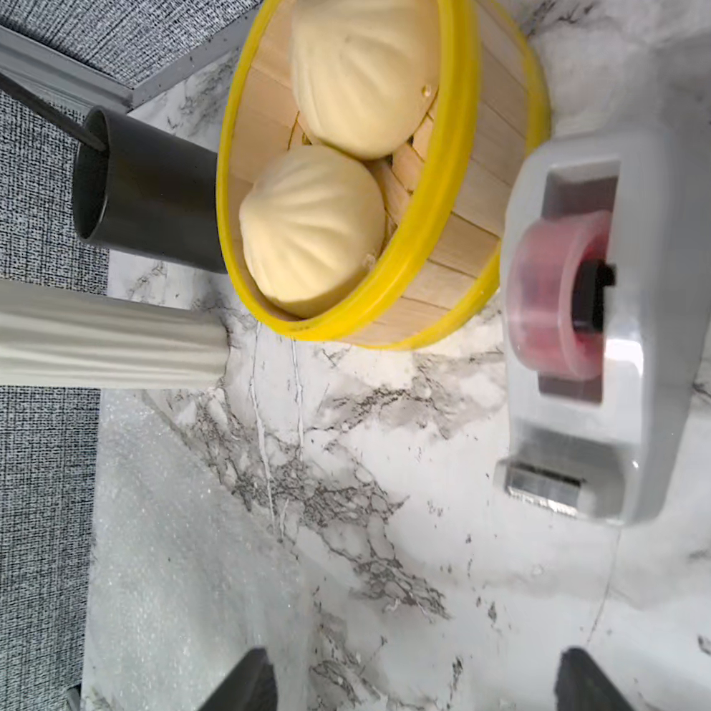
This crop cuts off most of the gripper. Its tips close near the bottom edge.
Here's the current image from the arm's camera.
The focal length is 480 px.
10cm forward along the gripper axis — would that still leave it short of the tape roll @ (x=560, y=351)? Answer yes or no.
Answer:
No.
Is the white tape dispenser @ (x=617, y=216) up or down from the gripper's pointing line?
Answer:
In the gripper frame, pointing straight at the white tape dispenser @ (x=617, y=216) requires the gripper to move up.
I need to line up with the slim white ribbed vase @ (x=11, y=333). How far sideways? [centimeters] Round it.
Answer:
Lining my fingers up with the slim white ribbed vase @ (x=11, y=333) takes a sideways move of 24cm to the left.
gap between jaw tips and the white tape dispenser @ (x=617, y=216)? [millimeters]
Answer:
The white tape dispenser @ (x=617, y=216) sits 121mm from the gripper's fingertips.
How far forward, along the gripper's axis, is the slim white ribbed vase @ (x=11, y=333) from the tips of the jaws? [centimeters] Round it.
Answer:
Along where the gripper points, the separation between its tips and the slim white ribbed vase @ (x=11, y=333) is 20cm.
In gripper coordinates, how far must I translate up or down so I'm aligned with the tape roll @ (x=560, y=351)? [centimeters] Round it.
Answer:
For the arm to point straight at the tape roll @ (x=560, y=351), its up/down shift in the gripper's frame is 4cm up.
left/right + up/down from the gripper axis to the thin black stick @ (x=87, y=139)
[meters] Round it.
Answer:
The in-plane displacement from the gripper axis to the thin black stick @ (x=87, y=139) amounts to 0.18m to the left and 0.09m up.
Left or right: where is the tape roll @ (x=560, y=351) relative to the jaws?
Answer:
With the gripper as reference, the tape roll @ (x=560, y=351) sits to the right.
